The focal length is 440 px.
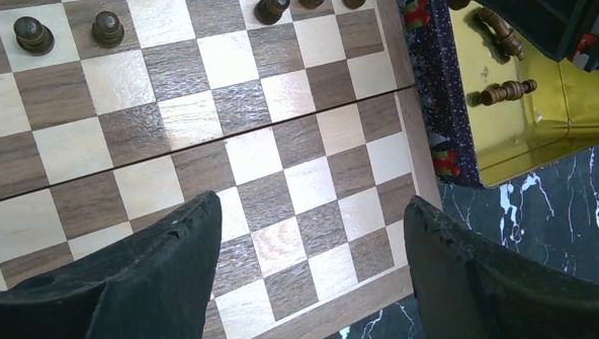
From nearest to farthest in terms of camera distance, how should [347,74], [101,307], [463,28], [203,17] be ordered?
[101,307], [203,17], [347,74], [463,28]

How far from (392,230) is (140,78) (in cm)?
18.9

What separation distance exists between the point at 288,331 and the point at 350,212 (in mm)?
85

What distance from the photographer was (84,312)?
6.4 cm

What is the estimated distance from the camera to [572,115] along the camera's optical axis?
0.389m

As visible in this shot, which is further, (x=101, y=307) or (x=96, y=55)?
(x=96, y=55)

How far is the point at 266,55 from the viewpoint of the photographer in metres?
0.264

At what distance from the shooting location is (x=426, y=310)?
117 mm

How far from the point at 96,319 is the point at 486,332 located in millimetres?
64

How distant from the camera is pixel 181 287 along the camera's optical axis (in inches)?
4.22

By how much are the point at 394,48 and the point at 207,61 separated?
12.9cm

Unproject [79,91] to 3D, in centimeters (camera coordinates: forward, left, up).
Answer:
(22.7, 11.3, 4.0)

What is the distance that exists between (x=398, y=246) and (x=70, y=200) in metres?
0.207

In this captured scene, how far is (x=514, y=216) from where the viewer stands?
38.5 cm

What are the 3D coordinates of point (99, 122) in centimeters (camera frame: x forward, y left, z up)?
(23.2, 10.4, 2.4)

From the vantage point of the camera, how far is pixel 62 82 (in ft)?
0.735

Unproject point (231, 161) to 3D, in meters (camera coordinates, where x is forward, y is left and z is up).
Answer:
(0.259, 0.040, 0.005)

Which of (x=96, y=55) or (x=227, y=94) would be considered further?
(x=227, y=94)

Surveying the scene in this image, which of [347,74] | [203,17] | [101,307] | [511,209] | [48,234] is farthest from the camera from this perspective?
[511,209]

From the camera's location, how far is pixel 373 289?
0.995 ft

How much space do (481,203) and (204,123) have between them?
0.247m

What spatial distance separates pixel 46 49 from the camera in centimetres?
21.6

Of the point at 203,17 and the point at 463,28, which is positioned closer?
the point at 203,17
